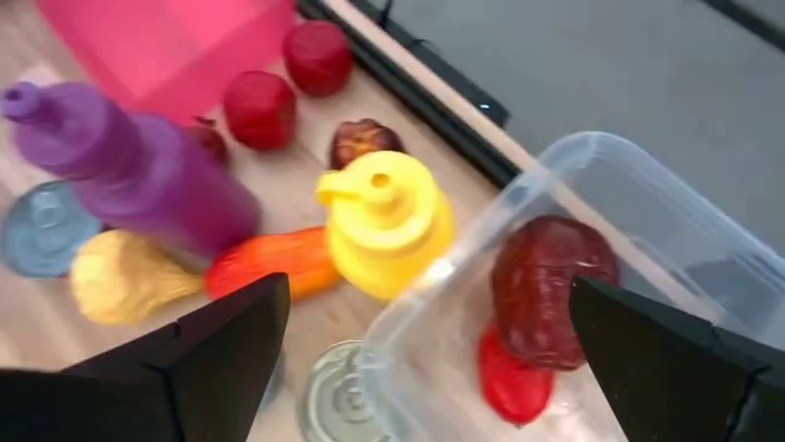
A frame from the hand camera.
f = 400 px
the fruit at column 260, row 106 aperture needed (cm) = 6
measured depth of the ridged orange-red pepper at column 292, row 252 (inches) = 12
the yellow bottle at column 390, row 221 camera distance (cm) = 16
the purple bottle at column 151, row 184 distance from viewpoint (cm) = 23
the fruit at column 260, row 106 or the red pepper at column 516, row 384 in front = red pepper
